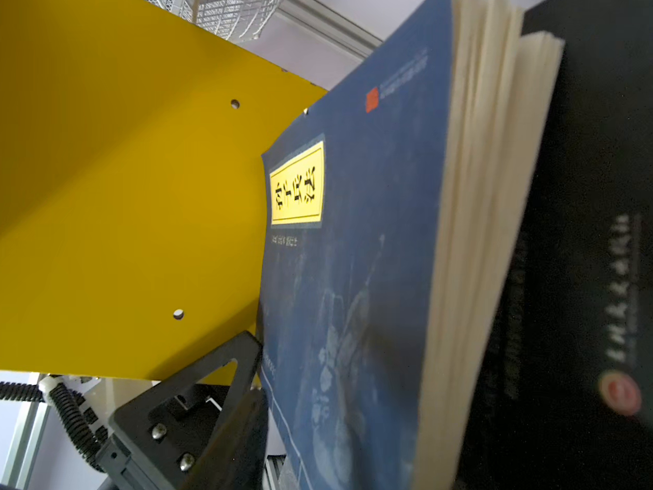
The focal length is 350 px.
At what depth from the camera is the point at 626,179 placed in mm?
61

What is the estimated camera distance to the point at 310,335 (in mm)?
131

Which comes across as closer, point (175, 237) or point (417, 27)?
point (417, 27)

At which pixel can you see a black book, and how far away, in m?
[616,259], 0.062 m

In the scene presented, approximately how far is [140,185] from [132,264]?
43mm

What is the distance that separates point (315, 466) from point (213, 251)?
0.145 metres

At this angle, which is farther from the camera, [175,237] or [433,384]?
[175,237]

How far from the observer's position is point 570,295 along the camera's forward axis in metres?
0.070

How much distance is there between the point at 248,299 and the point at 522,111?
0.204 m

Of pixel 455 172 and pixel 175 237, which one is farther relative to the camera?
pixel 175 237

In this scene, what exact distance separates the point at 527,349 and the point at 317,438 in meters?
0.068

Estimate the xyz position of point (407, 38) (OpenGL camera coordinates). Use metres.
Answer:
(0.019, 0.046, -0.077)

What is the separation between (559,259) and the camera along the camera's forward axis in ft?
0.238

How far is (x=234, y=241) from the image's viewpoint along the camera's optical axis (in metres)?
0.231

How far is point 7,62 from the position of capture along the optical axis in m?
0.173

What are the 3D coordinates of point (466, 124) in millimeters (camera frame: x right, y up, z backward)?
(27, 22, -64)

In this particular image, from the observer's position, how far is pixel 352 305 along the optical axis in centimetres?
9.9

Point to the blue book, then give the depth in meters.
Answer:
[353,259], 0.101 meters

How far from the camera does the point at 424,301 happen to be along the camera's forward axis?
68mm
